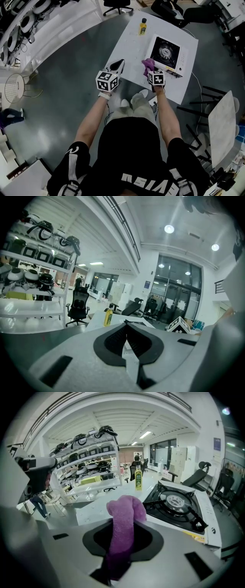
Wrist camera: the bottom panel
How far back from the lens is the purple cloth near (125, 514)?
8.1 centimeters.

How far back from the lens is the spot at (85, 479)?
202.1 centimeters.

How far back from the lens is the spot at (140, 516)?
9.6 centimeters.

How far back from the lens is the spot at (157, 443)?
373.1 centimeters.

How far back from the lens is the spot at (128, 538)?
7.2 centimeters.

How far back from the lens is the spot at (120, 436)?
312.7 centimeters.

